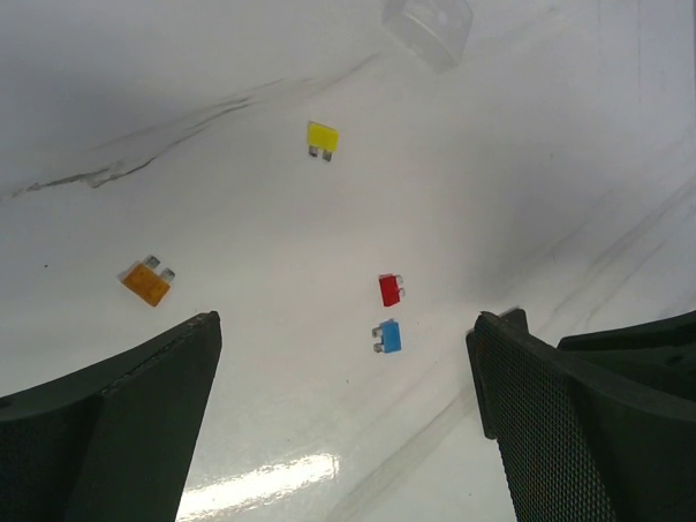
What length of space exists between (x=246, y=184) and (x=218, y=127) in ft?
0.108

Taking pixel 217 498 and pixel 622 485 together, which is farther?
pixel 217 498

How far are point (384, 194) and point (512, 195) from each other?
0.450ft

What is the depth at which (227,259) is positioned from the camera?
239mm

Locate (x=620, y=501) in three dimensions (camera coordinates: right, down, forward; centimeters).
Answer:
(4.0, 3.5, 6.5)

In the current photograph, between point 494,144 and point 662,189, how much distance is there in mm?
318

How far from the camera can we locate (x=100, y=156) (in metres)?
0.207

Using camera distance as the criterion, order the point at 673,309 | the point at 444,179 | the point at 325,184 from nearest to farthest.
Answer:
1. the point at 325,184
2. the point at 444,179
3. the point at 673,309

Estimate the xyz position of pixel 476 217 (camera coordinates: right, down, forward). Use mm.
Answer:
(100, -34, 350)

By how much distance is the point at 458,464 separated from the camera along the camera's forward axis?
329mm

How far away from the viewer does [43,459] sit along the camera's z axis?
0.234 feet

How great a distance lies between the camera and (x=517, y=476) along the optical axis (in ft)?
0.359

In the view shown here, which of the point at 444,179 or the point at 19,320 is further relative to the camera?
the point at 444,179

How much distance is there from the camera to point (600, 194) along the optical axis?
1.511 ft

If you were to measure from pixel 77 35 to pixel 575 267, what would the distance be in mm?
421

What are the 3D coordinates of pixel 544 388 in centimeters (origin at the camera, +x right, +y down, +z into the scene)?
(4.0, 2.6, 9.1)

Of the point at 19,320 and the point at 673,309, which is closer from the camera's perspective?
the point at 19,320

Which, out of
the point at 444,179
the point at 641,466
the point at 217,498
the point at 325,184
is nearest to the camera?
the point at 641,466

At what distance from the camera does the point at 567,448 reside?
8.1 cm

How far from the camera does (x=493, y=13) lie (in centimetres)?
37.2

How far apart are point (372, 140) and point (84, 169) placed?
0.553ft

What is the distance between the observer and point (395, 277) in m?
0.299

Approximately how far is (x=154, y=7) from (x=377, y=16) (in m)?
0.145
